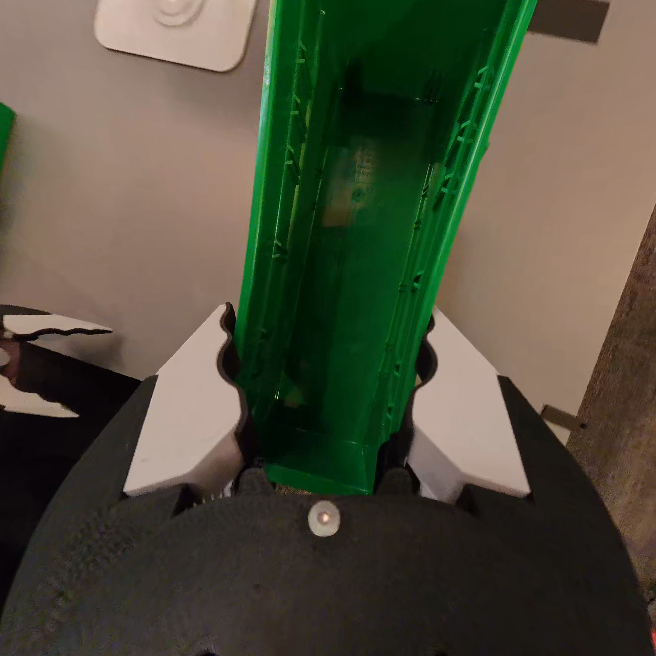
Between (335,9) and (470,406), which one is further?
(335,9)

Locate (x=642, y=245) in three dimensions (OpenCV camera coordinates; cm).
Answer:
(103.4, -27.0, 90.4)

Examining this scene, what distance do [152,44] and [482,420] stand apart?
59.8 cm

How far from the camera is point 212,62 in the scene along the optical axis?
0.376 m

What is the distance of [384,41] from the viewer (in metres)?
0.154

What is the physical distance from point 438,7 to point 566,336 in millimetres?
357

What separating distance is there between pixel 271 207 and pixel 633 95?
1.559 feet

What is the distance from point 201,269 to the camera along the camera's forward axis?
39.6 centimetres

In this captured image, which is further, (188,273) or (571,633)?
(188,273)

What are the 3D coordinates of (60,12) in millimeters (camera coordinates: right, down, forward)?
(-391, -462, 403)

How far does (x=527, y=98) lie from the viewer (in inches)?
13.11

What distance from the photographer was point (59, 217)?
42.0cm

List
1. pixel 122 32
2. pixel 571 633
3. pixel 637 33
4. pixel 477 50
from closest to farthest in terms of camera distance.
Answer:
pixel 571 633 < pixel 477 50 < pixel 637 33 < pixel 122 32

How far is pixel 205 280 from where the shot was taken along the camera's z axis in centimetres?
39.6

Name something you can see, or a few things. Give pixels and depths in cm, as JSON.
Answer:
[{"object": "pale sticker", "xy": [355, 184], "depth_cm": 18.4}, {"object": "long green bin", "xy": [358, 227], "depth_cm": 18.6}, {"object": "flat white square", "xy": [177, 32], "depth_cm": 38.0}, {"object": "table", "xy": [135, 199], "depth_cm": 40.3}]

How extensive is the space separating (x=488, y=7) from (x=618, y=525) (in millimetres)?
1516

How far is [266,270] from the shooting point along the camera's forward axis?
136 millimetres

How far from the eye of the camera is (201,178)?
1.279 ft
